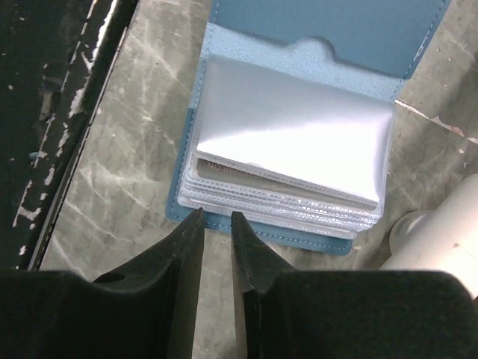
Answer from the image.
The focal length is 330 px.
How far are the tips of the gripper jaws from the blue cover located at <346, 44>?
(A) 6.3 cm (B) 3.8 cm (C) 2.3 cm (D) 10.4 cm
D
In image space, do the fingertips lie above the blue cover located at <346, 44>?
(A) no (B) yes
A
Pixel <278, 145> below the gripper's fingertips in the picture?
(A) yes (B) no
B
